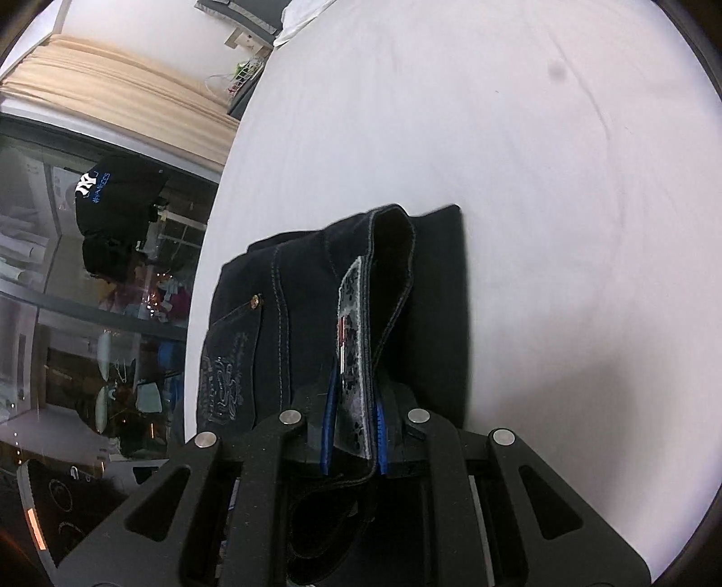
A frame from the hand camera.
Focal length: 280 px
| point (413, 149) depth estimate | 179 mm |
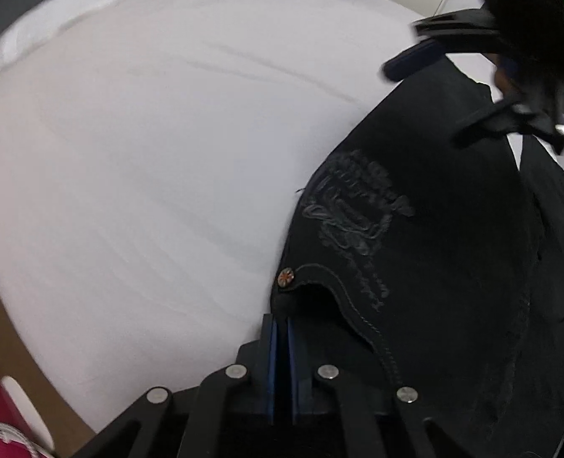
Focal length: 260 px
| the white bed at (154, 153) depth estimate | 169 mm |
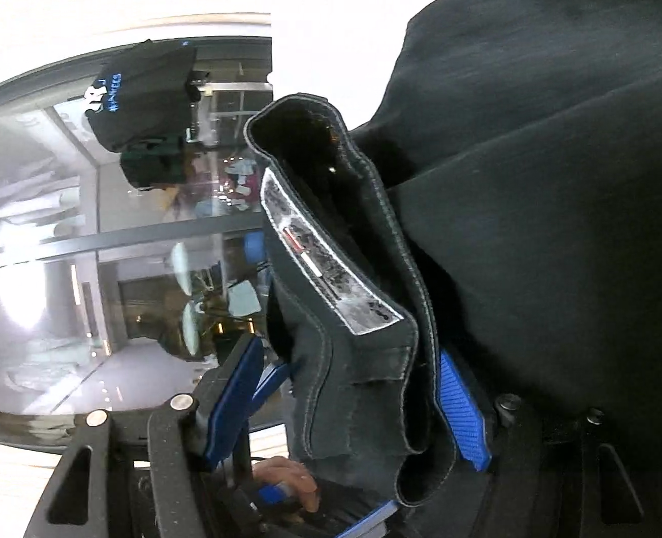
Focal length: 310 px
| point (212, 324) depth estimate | 2511 mm |
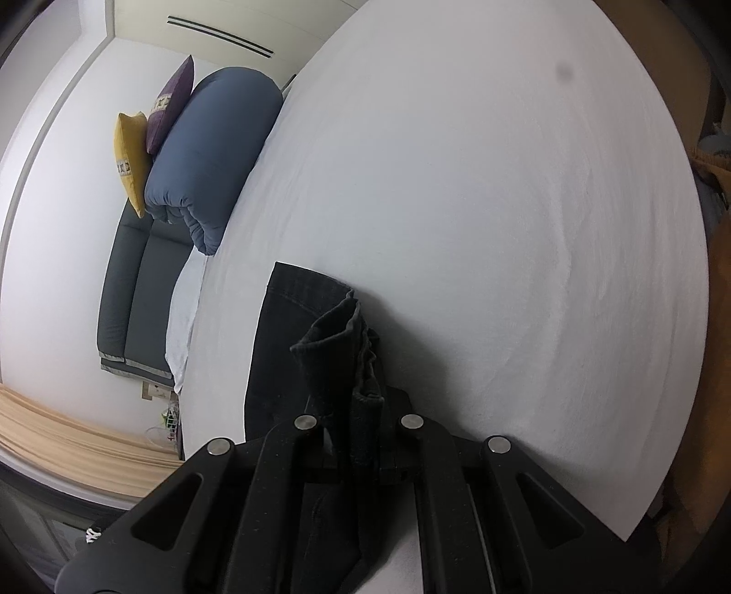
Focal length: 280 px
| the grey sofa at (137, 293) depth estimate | 1372 mm |
